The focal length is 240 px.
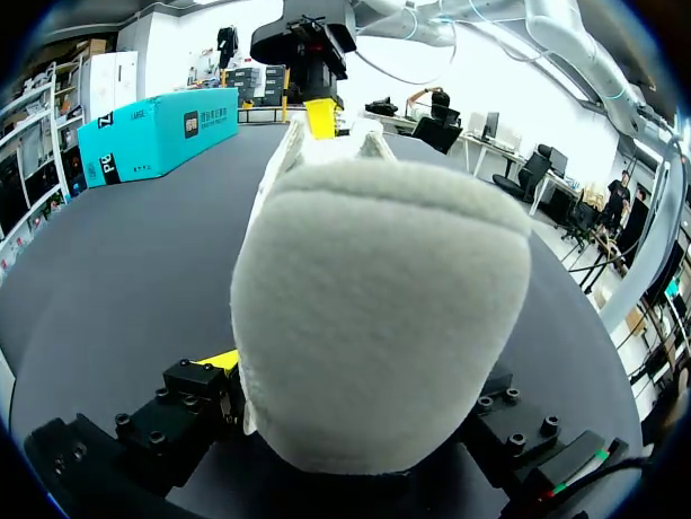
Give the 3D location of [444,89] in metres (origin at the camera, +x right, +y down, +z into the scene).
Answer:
(1.320, -2.228, 2.346)

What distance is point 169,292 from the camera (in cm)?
14.6

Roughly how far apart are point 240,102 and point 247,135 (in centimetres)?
230.4

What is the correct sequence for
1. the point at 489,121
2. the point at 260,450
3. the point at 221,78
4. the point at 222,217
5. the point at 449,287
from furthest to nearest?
the point at 489,121
the point at 221,78
the point at 222,217
the point at 260,450
the point at 449,287

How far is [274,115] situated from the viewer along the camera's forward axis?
8.450 feet

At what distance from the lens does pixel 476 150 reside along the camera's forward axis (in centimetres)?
264.4

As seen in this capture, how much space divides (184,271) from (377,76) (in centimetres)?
313.4

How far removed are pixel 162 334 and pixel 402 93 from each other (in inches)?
128.09

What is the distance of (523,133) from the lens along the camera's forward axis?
8.463ft

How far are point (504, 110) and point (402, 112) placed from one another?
1.673 m

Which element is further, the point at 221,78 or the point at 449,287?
the point at 221,78

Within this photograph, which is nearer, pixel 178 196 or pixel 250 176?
pixel 178 196

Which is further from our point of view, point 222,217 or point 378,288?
point 222,217

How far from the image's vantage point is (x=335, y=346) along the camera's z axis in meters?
0.046

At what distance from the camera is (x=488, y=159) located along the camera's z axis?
9.200 feet

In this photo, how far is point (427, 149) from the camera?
2.326 ft

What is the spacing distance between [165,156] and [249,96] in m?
2.595

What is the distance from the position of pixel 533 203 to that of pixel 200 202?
4032mm

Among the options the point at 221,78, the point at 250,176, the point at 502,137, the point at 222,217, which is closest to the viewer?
the point at 222,217

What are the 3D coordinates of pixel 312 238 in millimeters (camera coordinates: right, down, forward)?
(-6, -4, 46)

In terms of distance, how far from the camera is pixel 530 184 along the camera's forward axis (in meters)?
2.090

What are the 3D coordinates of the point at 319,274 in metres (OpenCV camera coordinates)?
(-0.005, 0.003, 0.046)

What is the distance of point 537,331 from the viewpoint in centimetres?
16.0
